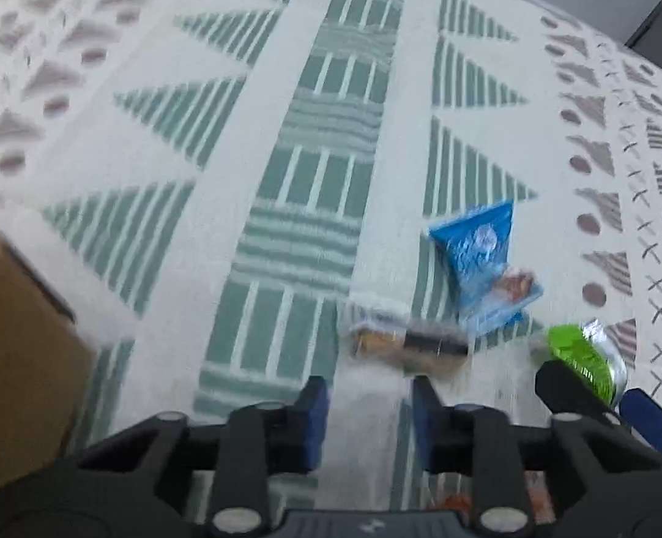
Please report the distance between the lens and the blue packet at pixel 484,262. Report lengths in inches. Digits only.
7.9

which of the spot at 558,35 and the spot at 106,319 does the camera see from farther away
spot at 558,35

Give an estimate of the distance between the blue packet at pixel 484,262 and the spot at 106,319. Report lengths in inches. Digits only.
6.6

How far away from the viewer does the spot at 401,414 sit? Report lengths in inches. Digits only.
7.0

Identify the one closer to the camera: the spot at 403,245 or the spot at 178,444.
spot at 178,444

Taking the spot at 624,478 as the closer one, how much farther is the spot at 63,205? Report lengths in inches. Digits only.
5.3

